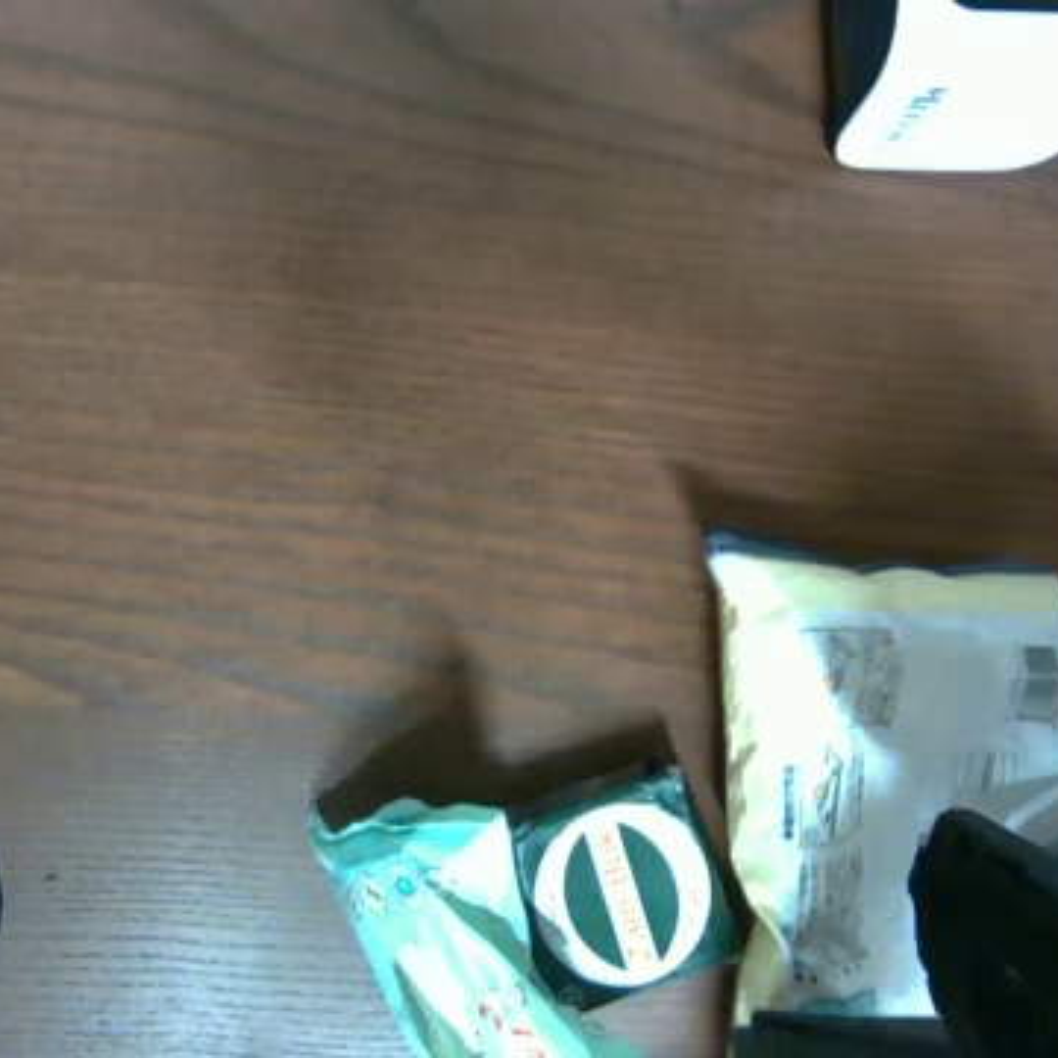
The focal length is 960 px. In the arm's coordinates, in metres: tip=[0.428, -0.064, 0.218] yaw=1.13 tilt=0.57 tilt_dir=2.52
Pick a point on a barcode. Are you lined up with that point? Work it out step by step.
Barcode: pixel (1044, 674)
Where the gripper would land: (366, 704)
Gap right in the picture ≈ 0.209 m
Gap up in the picture ≈ 0.012 m
Picture right, in the arm's axes = (cos(yaw), sin(yaw)) = (cos(1.13), sin(1.13)) = (0.427, 0.904)
Picture up, in the arm's axes = (-sin(yaw), cos(yaw)) = (-0.904, 0.427)
Move = gap right · picture right + gap up · picture up = 0.209 · (0.427, 0.904) + 0.012 · (-0.904, 0.427) = (0.078, 0.194) m
Goal = tip + move = (0.428, -0.064) + (0.078, 0.194) = (0.506, 0.130) m
Length of the move = √(0.078² + 0.194²) = 0.209 m
Lined up (within 0.02 m)? 0.209 ≥ 0.02, so no
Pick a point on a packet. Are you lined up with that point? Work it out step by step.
Packet: pixel (900, 671)
Where the gripper would land: (366, 704)
Gap right in the picture ≈ 0.154 m
Gap up in the picture ≈ 0.013 m
Picture right, in the arm's axes = (cos(yaw), sin(yaw)) = (cos(1.13), sin(1.13)) = (0.427, 0.904)
Picture up, in the arm's axes = (-sin(yaw), cos(yaw)) = (-0.904, 0.427)
Move = gap right · picture right + gap up · picture up = 0.154 · (0.427, 0.904) + 0.013 · (-0.904, 0.427) = (0.054, 0.145) m
Goal = tip + move = (0.428, -0.064) + (0.054, 0.145) = (0.482, 0.081) m
Length of the move = √(0.054² + 0.145²) = 0.155 m
Lined up (within 0.02 m)? 0.155 ≥ 0.02, so no
